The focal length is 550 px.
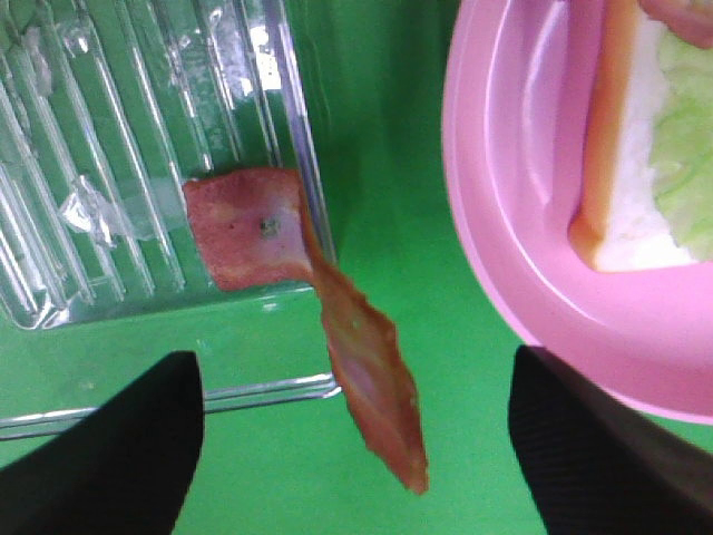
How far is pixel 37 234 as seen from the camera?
18.6 cm

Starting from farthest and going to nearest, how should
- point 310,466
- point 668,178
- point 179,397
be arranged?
point 310,466, point 668,178, point 179,397

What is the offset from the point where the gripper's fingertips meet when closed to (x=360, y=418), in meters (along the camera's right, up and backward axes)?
(0.001, -0.008, -0.004)

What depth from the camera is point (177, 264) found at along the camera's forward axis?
190mm

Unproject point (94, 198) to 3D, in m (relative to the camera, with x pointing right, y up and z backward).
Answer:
(-0.085, 0.014, -0.180)

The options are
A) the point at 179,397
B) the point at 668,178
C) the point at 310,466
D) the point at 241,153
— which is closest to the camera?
the point at 179,397

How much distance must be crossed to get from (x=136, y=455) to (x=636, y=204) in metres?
0.14

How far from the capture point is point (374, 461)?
0.759ft

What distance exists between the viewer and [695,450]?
79 mm

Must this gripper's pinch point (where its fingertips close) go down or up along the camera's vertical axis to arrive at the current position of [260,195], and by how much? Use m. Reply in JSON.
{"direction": "up", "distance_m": 0.047}

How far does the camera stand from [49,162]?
6.91 inches

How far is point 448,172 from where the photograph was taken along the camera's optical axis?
14.5 centimetres

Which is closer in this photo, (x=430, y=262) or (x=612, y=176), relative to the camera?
(x=612, y=176)

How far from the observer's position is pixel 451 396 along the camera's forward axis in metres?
0.22

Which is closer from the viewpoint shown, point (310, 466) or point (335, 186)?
point (335, 186)

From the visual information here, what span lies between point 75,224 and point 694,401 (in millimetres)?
212

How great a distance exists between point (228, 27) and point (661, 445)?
14.4 centimetres

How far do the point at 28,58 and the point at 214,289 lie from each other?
0.296ft

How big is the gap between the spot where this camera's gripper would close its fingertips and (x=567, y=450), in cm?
4.5

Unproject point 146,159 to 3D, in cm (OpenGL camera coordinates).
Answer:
(-6.6, 2.6, -17.5)

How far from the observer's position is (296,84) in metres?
0.17

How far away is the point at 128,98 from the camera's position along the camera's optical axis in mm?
167

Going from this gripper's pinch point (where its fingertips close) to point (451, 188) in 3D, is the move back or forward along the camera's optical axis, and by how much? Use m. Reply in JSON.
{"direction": "forward", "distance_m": 0.027}

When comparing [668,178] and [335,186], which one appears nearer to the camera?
[668,178]

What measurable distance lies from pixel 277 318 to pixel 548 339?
0.306 ft

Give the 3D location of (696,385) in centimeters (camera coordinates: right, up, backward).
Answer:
(11.5, -4.8, -18.6)

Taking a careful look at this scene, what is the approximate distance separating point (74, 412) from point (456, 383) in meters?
0.15
